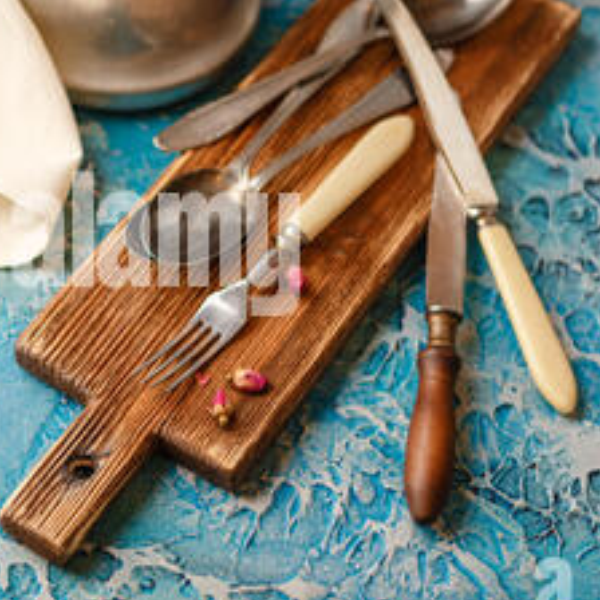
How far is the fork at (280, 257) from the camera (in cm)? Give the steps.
Edges: (412, 116), (154, 385)
Physical size ≈ 21.1 cm
Size in the image = √((412 - 154)² + (385 - 116)²) = 373 px
Focal length ≈ 1300 px
Depth = focal length × physical size / size in the image = 1300 × 21.1 / 373 = 73.5 cm
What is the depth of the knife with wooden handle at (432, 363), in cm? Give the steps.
Edges: (454, 187), (422, 524)
Physical size ≈ 18.1 cm
Size in the image = √((454 - 422)² + (524 - 187)²) = 339 px
Depth = focal length × physical size / size in the image = 1300 × 18.1 / 339 = 69.4 cm
